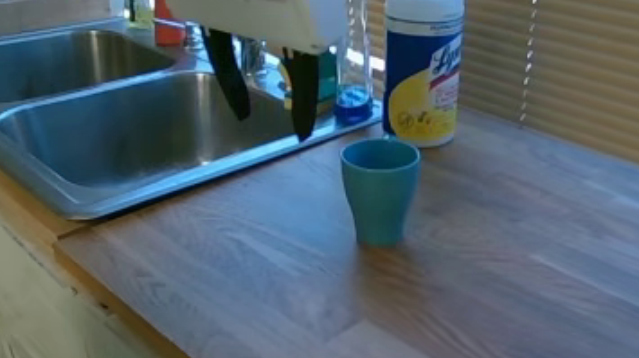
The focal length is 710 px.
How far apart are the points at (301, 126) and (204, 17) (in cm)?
13.0
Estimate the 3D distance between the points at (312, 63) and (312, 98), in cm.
3.4
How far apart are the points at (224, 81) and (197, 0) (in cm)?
8.1
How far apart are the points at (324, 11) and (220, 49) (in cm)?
15.1
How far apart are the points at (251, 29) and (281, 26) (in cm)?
4.1
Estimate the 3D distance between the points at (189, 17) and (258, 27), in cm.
9.5
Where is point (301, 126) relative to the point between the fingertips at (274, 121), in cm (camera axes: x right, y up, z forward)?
3.0, -1.2, -4.1
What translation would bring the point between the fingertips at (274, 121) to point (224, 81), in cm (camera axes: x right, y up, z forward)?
-4.8, 3.8, -0.1
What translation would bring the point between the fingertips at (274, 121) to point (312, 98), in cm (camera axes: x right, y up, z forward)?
4.0, 1.2, -4.8
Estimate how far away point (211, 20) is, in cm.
63.3
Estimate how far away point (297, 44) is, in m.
0.58
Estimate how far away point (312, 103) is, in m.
0.64
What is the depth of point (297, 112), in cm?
63.5
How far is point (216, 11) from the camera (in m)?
0.62
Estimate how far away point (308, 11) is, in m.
0.54
